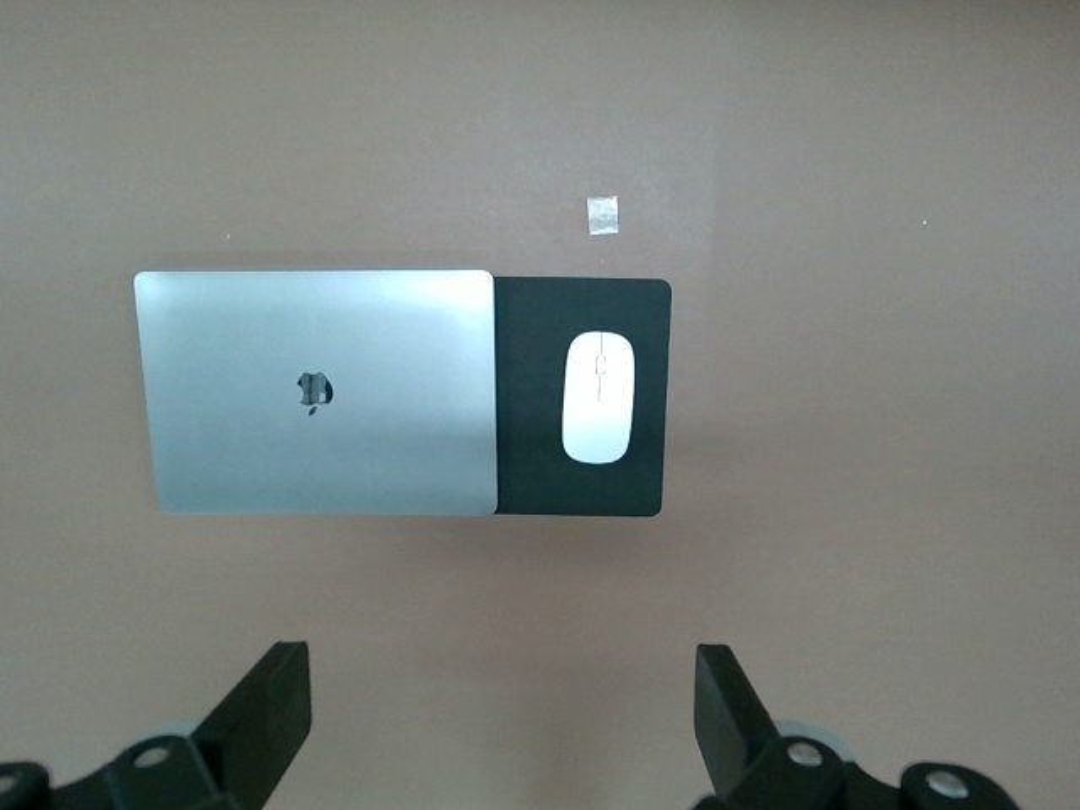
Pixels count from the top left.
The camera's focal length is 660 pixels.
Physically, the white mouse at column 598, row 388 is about 11.4 centimeters in length.
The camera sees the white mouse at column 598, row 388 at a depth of 56.2 centimeters.
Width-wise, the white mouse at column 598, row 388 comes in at 5.9 centimeters.
